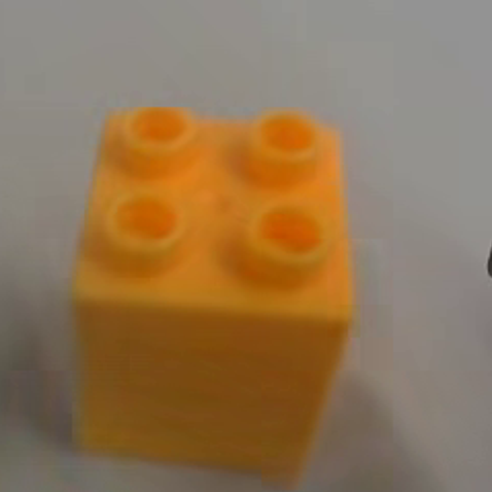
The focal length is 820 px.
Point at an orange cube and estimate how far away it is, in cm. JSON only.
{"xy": [217, 301], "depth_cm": 8.8}
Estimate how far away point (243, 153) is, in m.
0.103
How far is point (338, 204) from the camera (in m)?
0.097
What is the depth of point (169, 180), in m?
0.101
